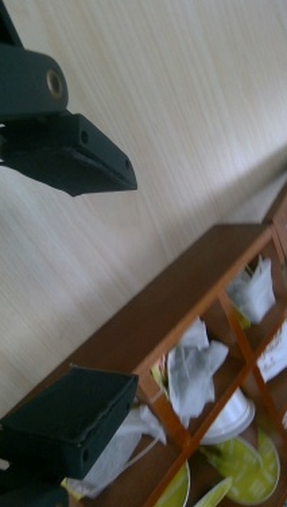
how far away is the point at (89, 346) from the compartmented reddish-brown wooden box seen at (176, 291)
6.0 centimetres
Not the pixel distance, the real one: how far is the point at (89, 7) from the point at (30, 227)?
12.9 centimetres
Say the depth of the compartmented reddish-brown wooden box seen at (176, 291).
17.6 centimetres
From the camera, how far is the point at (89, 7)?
16.4 centimetres
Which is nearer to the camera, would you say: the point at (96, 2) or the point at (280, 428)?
The point at (96, 2)
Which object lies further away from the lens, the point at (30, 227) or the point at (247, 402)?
The point at (247, 402)
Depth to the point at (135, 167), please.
18.9 centimetres
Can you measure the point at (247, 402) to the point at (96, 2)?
26.8 centimetres
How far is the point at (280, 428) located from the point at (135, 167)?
21.4 centimetres
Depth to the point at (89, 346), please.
16.8 centimetres
